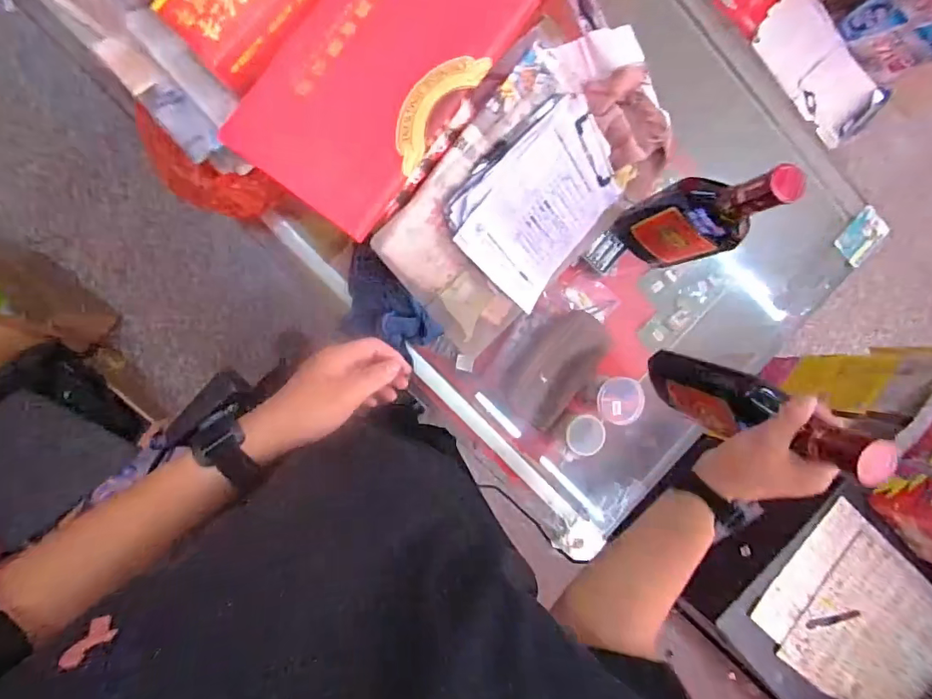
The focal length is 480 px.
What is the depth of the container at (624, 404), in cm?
84.2
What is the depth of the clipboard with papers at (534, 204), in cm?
58.5
